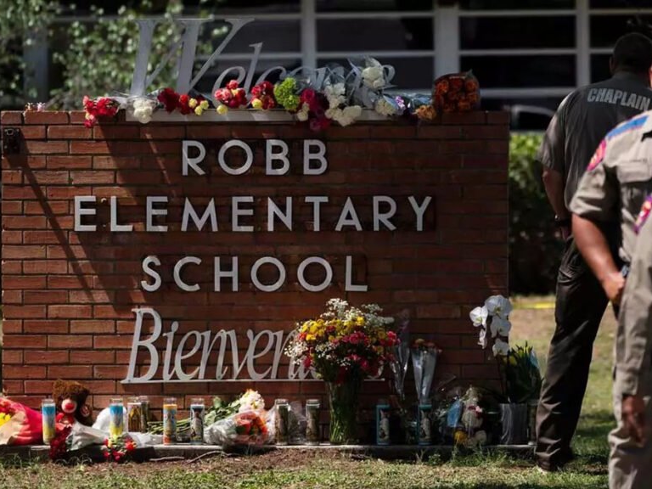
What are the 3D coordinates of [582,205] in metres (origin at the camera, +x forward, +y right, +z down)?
(9.69, 0.92, -0.14)

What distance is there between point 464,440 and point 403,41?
18.1m

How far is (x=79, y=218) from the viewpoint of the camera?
14.5m

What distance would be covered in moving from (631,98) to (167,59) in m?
3.35

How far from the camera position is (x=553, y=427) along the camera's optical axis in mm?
13193

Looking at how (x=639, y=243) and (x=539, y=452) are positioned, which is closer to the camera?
(x=639, y=243)

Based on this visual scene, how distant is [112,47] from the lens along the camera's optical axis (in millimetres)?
28147

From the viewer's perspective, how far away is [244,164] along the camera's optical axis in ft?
47.3

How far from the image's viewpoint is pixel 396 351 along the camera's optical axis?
1415 centimetres

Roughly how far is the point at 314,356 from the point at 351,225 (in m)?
0.89

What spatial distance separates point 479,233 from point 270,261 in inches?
44.4

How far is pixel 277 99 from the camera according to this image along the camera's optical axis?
14.4 meters

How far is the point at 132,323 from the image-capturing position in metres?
14.5

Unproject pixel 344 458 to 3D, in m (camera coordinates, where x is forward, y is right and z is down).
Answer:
(13.89, 0.09, 1.10)

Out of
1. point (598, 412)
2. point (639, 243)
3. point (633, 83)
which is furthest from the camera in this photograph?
point (598, 412)

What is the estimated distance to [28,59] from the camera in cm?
3058

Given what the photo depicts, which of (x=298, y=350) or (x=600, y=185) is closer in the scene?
(x=600, y=185)

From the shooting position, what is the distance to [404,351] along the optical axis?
1421 cm

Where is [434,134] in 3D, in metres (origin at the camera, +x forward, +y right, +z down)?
(14.35, 0.58, -0.58)

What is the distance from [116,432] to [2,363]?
0.92 m

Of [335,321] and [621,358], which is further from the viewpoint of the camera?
[335,321]

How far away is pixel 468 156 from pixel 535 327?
11.2 meters

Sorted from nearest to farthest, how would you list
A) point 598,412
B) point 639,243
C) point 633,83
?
1. point 639,243
2. point 633,83
3. point 598,412
